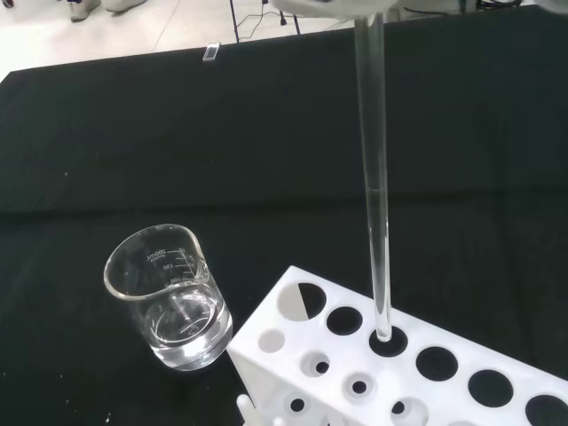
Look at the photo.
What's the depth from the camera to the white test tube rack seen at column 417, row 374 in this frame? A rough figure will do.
29 cm
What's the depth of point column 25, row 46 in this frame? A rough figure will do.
284 cm
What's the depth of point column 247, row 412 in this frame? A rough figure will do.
32 cm
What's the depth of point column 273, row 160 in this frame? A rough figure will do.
59 cm
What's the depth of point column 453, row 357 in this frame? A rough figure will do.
30 cm
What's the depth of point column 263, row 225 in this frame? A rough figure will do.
52 cm
